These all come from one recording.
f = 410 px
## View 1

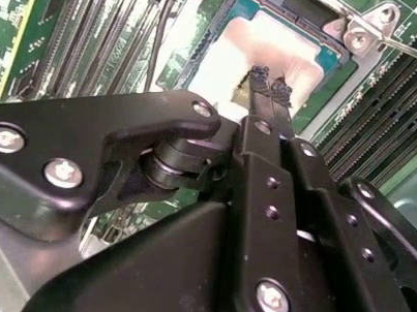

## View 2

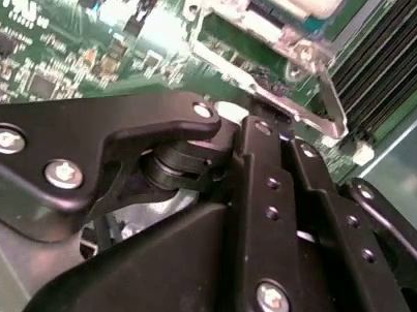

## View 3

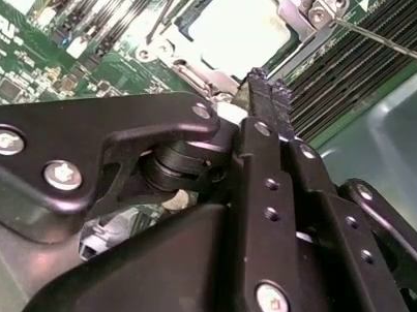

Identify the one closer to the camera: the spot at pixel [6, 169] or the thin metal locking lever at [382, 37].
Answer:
the spot at pixel [6, 169]
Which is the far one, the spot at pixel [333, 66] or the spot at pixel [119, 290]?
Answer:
the spot at pixel [333, 66]
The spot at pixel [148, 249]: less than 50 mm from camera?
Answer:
nope
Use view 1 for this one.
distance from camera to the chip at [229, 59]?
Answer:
154 mm
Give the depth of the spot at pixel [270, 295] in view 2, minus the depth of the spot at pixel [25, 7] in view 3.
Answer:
-152 mm
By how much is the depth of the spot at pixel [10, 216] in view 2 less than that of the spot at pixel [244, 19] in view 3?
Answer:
136 mm
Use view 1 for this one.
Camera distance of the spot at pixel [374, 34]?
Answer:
148 mm
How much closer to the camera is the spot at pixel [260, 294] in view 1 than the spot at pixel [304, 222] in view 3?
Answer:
39 mm
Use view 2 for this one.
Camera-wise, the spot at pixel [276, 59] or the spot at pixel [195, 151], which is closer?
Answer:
the spot at pixel [195, 151]
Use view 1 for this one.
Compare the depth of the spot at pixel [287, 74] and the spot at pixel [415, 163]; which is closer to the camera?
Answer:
the spot at pixel [287, 74]
